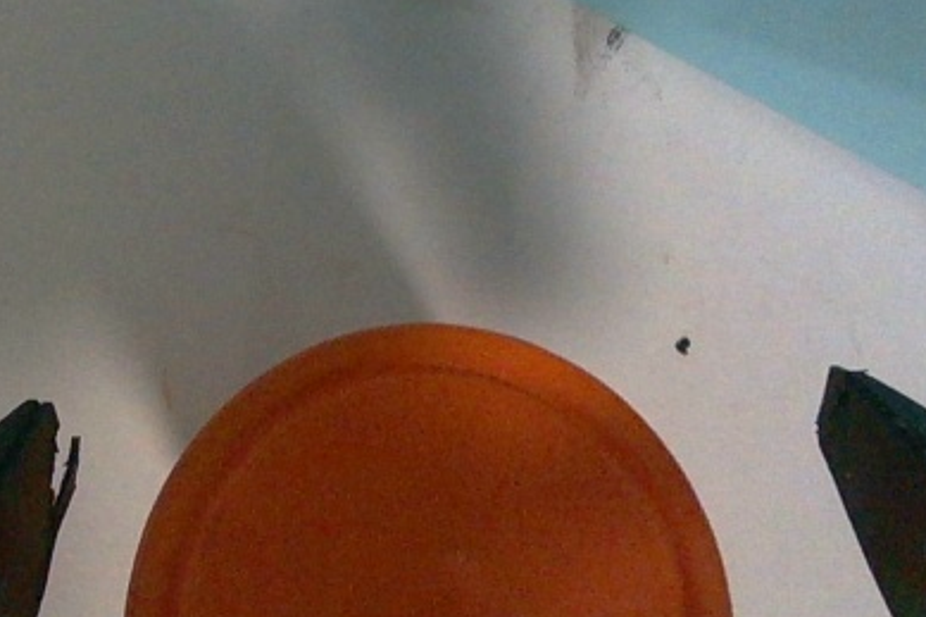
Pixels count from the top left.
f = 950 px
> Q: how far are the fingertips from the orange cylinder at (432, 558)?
0.027 metres
